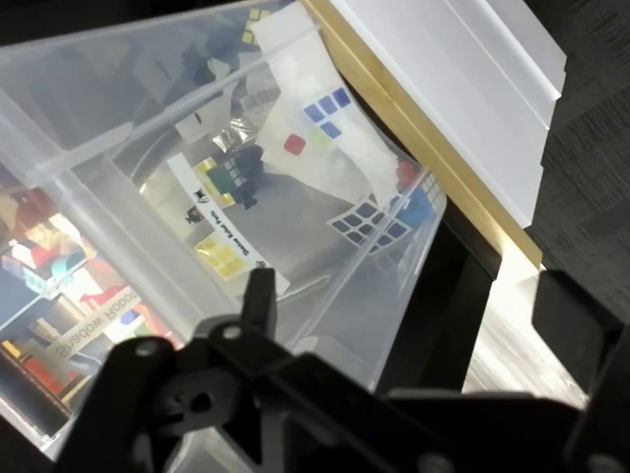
<question>I'm trying to figure out if the surface at column 253, row 48 or the surface at column 480, row 27 is closer to the camera. Which?</question>
<answer>surface at column 253, row 48</answer>
<question>The surface at column 170, row 451 or the surface at column 530, row 93, which one's closer?</question>
<answer>surface at column 170, row 451</answer>
<question>Is it the case that the surface at column 586, row 433 is closer to the camera than the surface at column 473, row 313? Yes or no?</question>
<answer>Yes</answer>
<question>Depth of the surface at column 522, row 87 from the viewer in cm? Roughly is fine. Just the number.</question>
<answer>74</answer>
